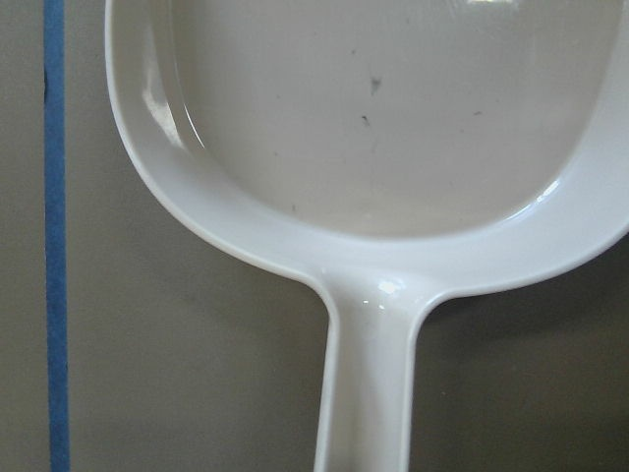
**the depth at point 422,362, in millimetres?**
221mm

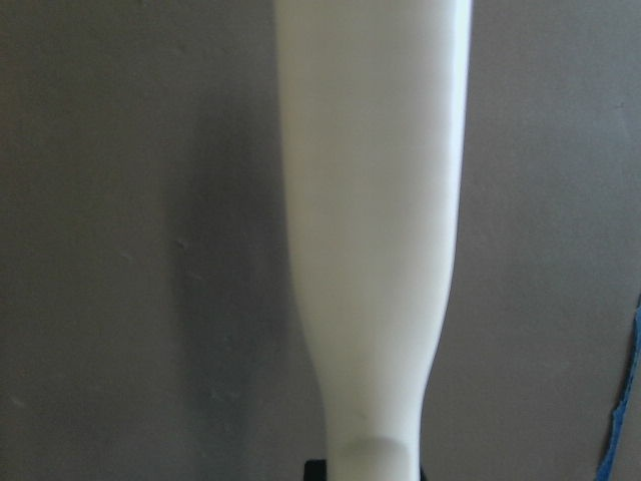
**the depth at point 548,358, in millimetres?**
297mm

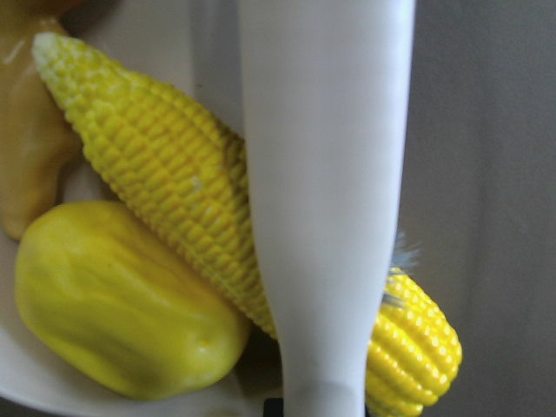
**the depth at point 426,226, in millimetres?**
175mm

